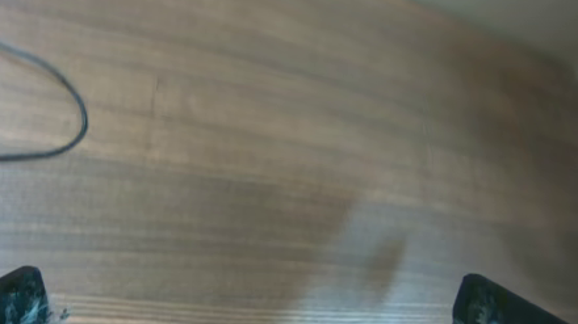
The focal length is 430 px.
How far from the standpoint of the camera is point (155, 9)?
1.504 ft

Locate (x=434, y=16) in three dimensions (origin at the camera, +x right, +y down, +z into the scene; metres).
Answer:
(0.255, -0.258, 0.759)

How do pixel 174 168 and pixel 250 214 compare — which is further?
pixel 250 214

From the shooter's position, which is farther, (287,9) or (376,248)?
(287,9)

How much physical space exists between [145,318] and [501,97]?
69.4 cm

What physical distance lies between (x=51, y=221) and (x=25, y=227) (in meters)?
0.019

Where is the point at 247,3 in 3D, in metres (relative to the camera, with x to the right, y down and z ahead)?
(-0.054, -0.205, 0.536)

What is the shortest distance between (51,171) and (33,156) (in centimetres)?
1.9

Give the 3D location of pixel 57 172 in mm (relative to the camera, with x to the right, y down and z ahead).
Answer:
(-197, 9, 347)

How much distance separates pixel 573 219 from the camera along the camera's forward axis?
74.5cm

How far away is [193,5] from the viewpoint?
0.489 metres

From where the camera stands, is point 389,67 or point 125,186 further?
point 389,67

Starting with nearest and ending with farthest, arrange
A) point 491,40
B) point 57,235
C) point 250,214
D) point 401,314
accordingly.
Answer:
point 57,235 < point 250,214 < point 401,314 < point 491,40

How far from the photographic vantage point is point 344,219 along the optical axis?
1.611ft

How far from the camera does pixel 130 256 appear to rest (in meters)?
0.356

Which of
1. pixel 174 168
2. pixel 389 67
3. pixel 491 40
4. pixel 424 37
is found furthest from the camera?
pixel 491 40

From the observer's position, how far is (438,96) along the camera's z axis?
67.5cm

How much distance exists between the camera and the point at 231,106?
46.5 centimetres

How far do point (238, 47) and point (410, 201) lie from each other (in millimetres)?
289

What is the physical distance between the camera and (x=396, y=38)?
67.5cm

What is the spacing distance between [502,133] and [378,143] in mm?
289

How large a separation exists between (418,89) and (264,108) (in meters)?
0.283

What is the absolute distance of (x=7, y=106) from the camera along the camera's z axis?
34.3 centimetres
